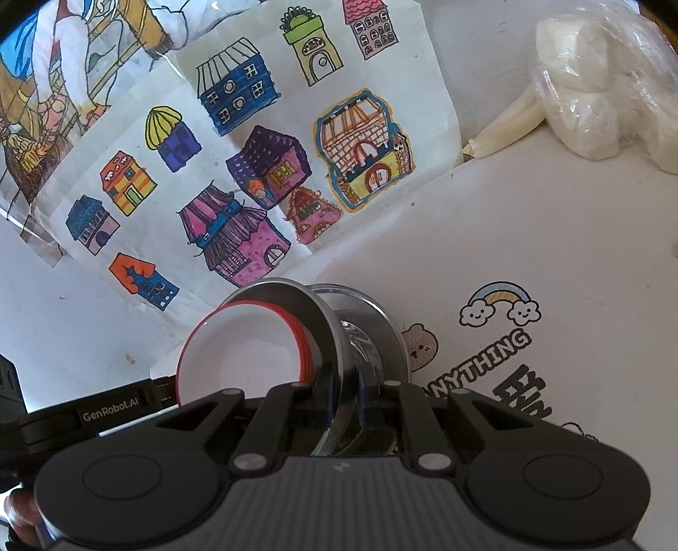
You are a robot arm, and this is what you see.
Give the depth of pixel <248, 196> relative to the camera.

~0.248 m.

Tell me: pixel <187, 94> or pixel <226, 491>, which is nearer the camera?

Pixel <226, 491>.

For this image, determine the depth of pixel <204, 37>.

~0.147 m.

How far apart, point to point, are pixel <204, 37> and pixel <248, 196>?

~0.142 m.

